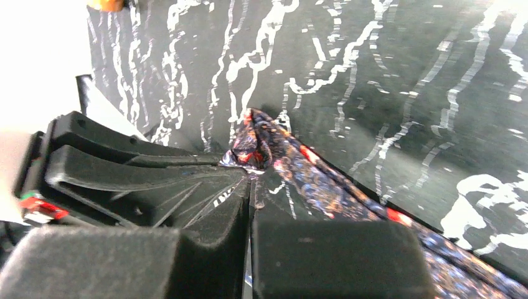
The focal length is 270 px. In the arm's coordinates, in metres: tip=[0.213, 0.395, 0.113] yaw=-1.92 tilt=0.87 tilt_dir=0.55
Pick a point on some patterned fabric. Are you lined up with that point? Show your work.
Patterned fabric: pixel (266, 147)
Where the gripper would land, going straight down: (334, 141)
Offset right in the picture ~ -0.064 m
Offset up in the picture ~ -0.018 m
Picture right, in the arm's axes = (cos(yaw), sin(yaw)) = (cos(-1.92), sin(-1.92)) = (-0.342, -0.940)
Picture up, in the arm's axes = (-sin(yaw), cos(yaw)) = (0.940, -0.342)
Move = offset right * picture right + offset up * picture up = -0.064 * (-0.342, -0.940) + (-0.018) * (0.940, -0.342) = (0.005, 0.066) m
Target = tip + move = (0.213, 0.395) + (0.005, 0.066) = (0.218, 0.461) m
Length of the move = sqrt(0.005**2 + 0.066**2) = 0.066 m
Lined up (within 0.02 m)? 0.066 >= 0.02, so no
